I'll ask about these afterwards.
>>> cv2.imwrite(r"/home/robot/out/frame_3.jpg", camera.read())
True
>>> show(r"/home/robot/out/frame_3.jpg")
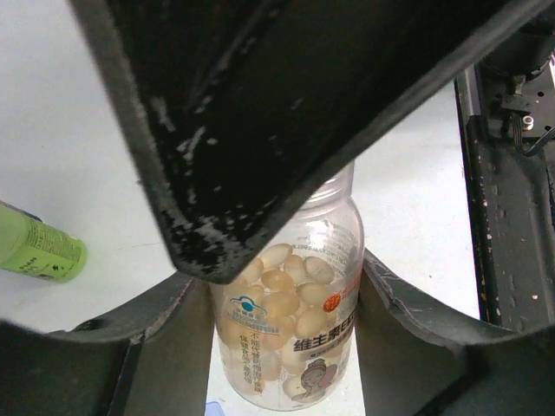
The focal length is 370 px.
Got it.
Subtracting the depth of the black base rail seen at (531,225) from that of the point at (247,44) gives -28 centimetres.
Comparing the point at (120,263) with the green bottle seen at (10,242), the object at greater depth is the point at (120,263).
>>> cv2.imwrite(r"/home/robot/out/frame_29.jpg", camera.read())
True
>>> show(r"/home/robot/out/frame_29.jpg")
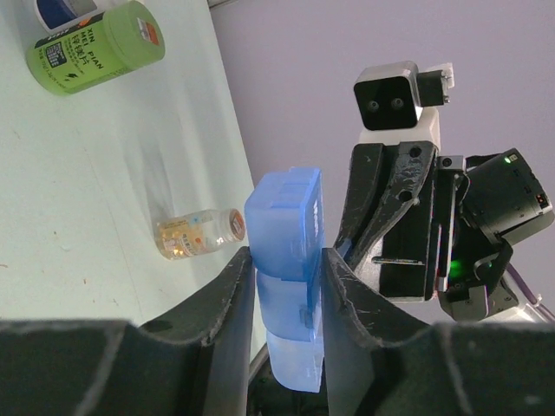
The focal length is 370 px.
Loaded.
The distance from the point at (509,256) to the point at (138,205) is 37 centimetres.
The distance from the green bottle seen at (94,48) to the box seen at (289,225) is 28 centimetres.
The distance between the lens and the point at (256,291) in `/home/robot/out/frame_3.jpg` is 10 centimetres.
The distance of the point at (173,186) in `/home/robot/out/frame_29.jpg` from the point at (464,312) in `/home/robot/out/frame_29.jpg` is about 37 centimetres.
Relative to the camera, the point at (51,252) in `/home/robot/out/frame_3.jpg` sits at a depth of 35 centimetres.
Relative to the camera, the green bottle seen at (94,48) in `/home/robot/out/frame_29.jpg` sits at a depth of 31 centimetres.
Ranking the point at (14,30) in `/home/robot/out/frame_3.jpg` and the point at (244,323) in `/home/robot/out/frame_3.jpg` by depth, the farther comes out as the point at (14,30) in `/home/robot/out/frame_3.jpg`.
